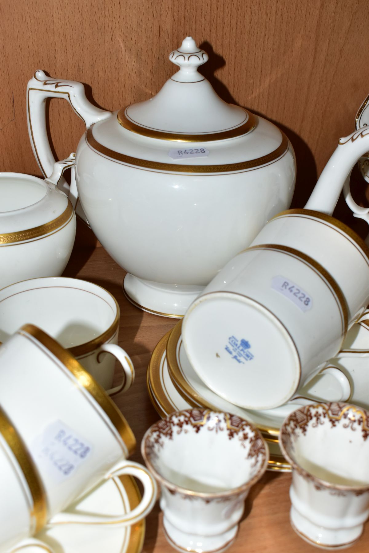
the teapot lid measured width: 89 mm
farther target (the teapot lid, the white porcelain cup located at (x=267, y=327)): The teapot lid
direct distance the gold rimmed saucer located at (x=181, y=402)–the teapot lid located at (x=187, y=106): 194 mm
